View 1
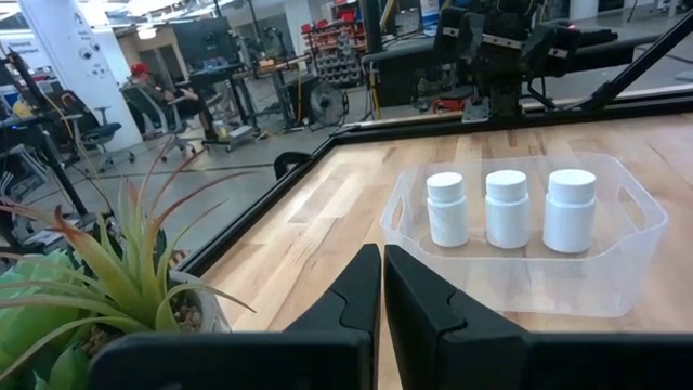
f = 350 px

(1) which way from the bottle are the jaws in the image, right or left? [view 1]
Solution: left
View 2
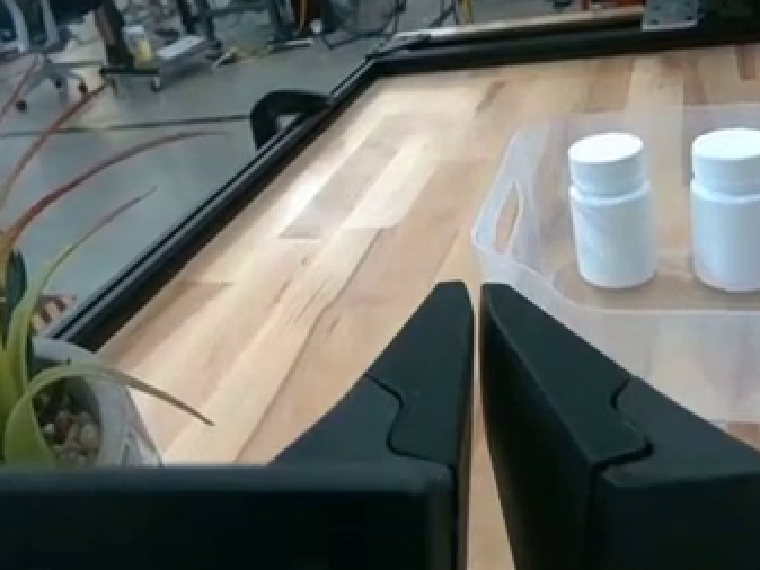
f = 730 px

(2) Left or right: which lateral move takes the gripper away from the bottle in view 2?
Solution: left
